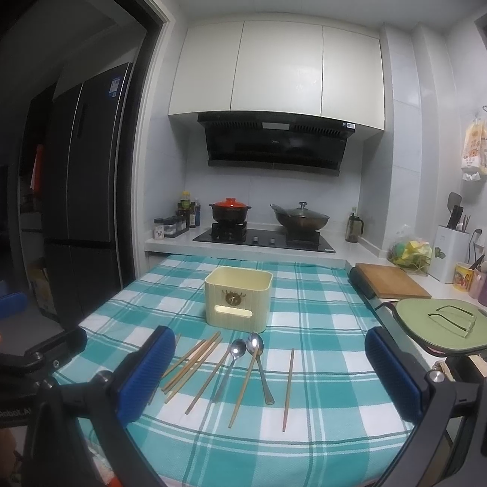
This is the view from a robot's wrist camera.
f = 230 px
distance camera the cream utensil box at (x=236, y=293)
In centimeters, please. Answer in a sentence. The z-distance from the camera to the cream utensil box at (x=236, y=293) is 53.2 cm.
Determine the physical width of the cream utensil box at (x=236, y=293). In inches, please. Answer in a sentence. To fit around the cream utensil box at (x=236, y=293), the fingers should spread 6.3 in.
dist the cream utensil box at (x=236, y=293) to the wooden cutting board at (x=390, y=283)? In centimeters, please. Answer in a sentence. The 3D distance between the cream utensil box at (x=236, y=293) and the wooden cutting board at (x=390, y=283) comes to 54.8 cm.
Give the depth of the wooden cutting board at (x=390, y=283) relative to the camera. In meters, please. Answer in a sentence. Looking through the camera, the wooden cutting board at (x=390, y=283) is about 0.737 m away.
